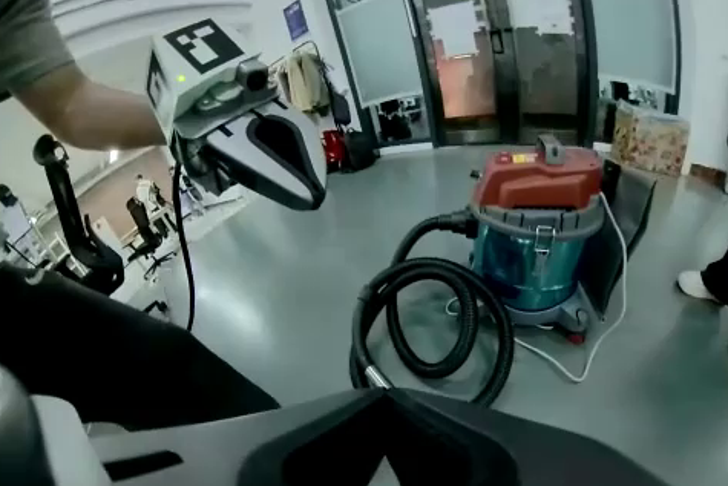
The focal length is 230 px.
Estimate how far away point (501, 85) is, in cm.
179.9
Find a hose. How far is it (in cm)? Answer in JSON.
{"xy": [405, 272], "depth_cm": 63.9}
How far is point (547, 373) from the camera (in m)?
0.498
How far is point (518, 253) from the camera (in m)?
0.470
